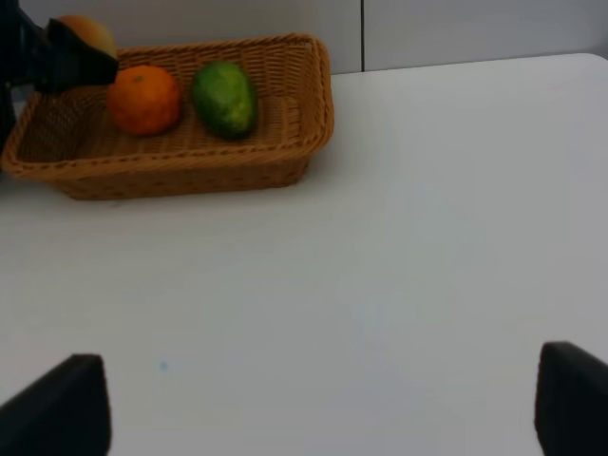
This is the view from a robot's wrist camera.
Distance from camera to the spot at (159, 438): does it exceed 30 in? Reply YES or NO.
NO
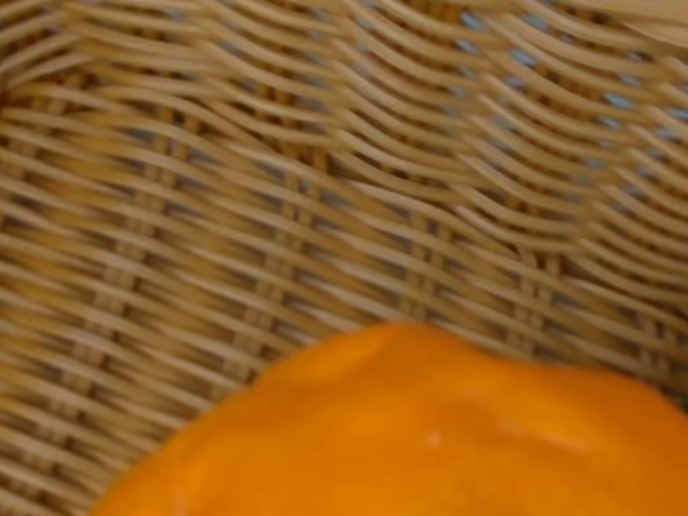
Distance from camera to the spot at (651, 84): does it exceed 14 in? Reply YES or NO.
NO
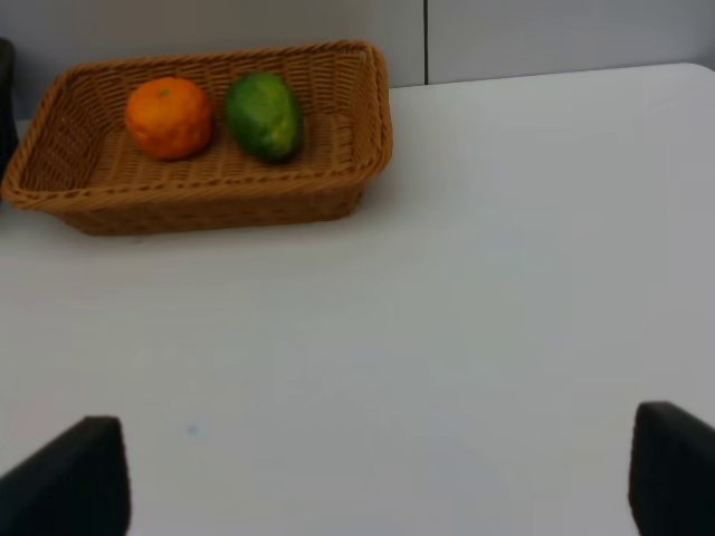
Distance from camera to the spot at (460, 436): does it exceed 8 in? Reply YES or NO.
YES
